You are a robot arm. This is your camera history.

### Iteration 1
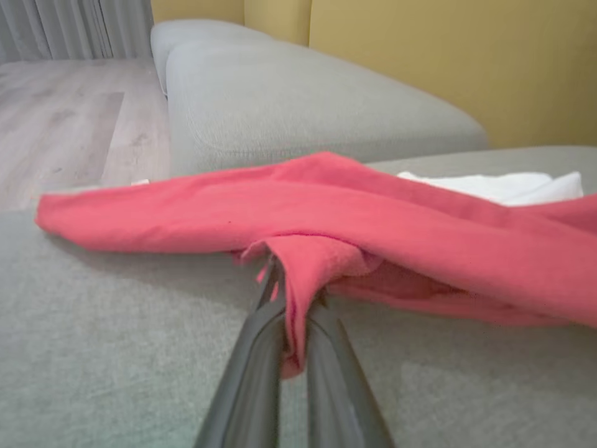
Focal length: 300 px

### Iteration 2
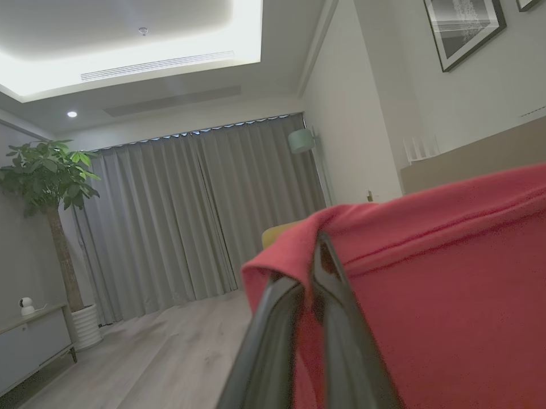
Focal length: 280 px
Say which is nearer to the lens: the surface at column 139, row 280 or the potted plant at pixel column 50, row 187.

potted plant at pixel column 50, row 187

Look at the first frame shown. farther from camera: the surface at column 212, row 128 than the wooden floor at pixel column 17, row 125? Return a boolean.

false

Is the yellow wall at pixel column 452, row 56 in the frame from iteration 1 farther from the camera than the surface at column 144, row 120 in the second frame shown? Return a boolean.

false

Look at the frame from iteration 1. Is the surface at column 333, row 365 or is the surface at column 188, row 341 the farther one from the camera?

surface at column 188, row 341

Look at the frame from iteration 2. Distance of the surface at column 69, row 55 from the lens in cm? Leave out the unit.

265.4

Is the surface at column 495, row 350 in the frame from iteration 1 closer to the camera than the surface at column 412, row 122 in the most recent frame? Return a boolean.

true

